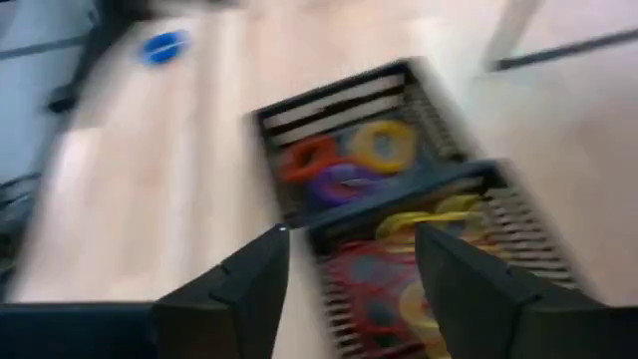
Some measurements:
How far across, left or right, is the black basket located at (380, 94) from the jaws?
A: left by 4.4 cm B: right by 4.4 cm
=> B
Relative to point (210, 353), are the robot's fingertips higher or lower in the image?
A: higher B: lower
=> A
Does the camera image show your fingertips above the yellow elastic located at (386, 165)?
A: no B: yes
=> A
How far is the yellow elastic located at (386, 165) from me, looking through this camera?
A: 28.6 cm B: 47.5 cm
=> A
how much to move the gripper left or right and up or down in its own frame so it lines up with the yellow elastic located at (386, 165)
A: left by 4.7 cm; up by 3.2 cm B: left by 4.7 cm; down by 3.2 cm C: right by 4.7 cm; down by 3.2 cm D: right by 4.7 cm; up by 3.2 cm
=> C
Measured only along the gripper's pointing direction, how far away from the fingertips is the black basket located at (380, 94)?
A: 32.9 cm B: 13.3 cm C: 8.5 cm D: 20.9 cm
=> D
